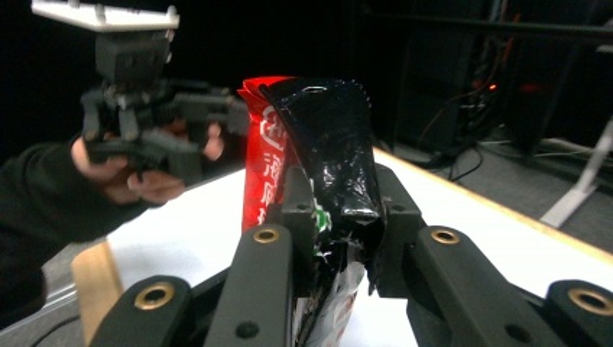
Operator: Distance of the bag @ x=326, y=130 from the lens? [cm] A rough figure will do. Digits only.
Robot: 10
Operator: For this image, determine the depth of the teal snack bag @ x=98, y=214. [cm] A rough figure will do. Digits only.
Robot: not found
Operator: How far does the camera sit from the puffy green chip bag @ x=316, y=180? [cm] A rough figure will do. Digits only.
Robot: not in this picture
